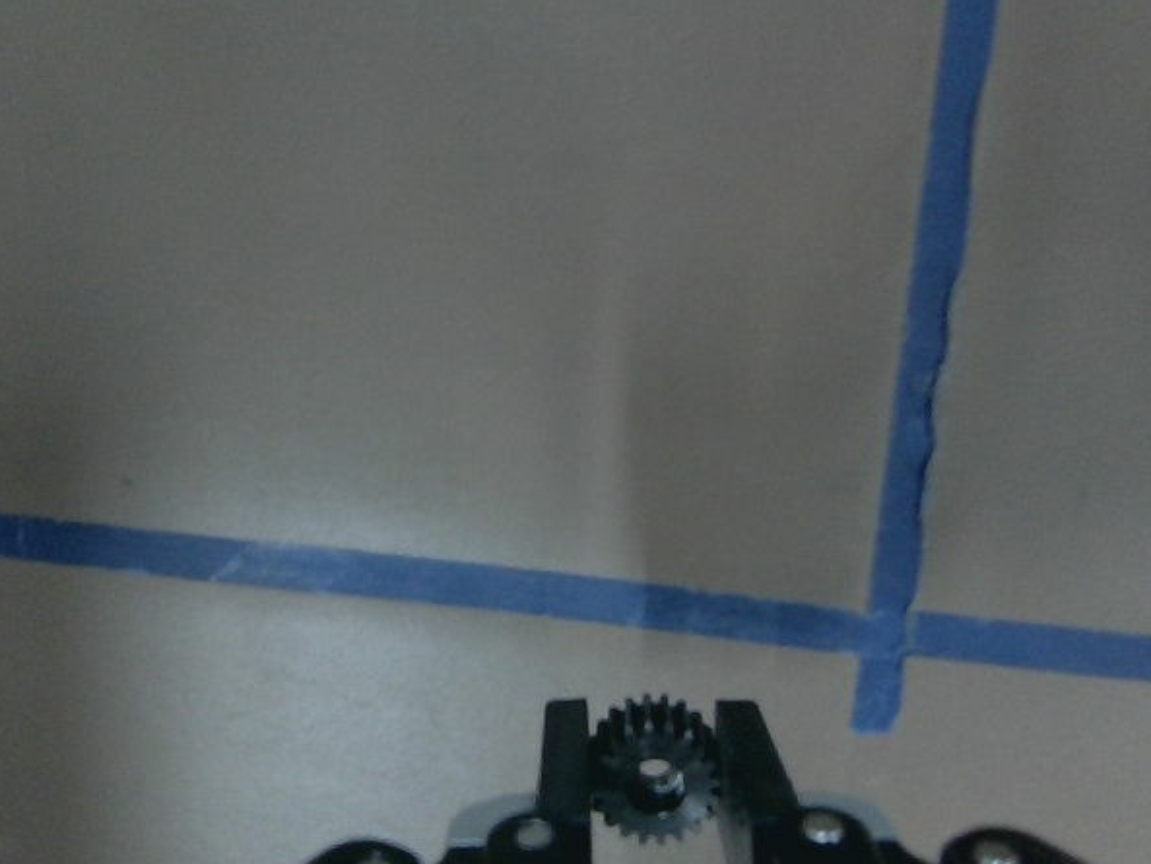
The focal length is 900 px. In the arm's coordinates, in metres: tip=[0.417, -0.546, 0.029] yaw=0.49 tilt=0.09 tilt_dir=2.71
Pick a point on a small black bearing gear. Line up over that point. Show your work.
Small black bearing gear: at (655, 767)
Spot straight below the gripper: (650, 758)
Gap right in the image ≈ 0.001 m
Gap up in the image ≈ 0.005 m
Image right, in the arm's axes = (cos(yaw), sin(yaw)) = (cos(0.49), sin(0.49)) = (0.882, 0.471)
Image up, in the arm's axes = (-sin(yaw), cos(yaw)) = (-0.471, 0.882)
Move = gap right * image right + gap up * image up = 0.001 * (0.882, 0.471) + 0.005 * (-0.471, 0.882) = (-0.001, 0.005) m
Target = tip + move = (0.417, -0.546) + (-0.001, 0.005) = (0.416, -0.541) m
Distance to move = sqrt((-0.001)^2 + 0.005^2) = 0.005 m
Already lined up (within 0.02 m)? 0.005 < 0.02, so yes
